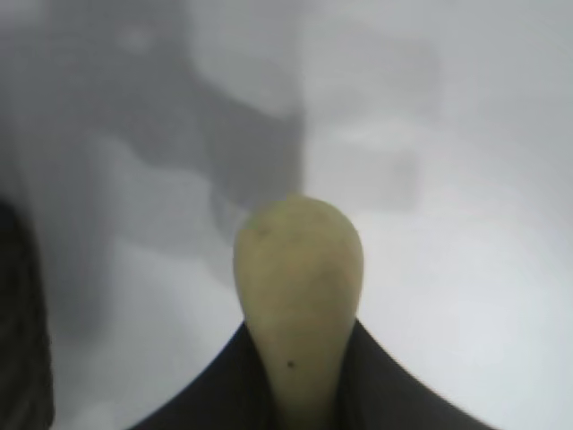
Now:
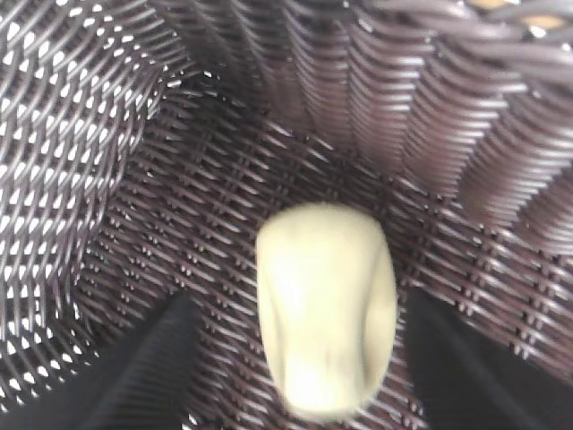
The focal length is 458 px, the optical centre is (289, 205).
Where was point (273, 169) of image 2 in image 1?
out of view
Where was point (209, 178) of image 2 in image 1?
out of view
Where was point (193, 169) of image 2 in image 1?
out of view
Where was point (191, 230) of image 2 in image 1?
out of view
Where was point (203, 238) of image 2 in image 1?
out of view
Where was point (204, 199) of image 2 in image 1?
out of view
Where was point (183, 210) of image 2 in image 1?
out of view
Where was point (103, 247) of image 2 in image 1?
out of view
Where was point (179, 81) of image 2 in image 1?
out of view
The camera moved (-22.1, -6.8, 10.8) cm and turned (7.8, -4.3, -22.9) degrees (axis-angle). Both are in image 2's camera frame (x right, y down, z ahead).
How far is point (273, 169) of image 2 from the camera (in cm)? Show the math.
Same point in image 1: out of view, so can't triangulate
Depth ≈ 18.3 cm
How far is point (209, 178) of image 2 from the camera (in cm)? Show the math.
Same point in image 1: out of view, so can't triangulate
Depth ≈ 18.7 cm
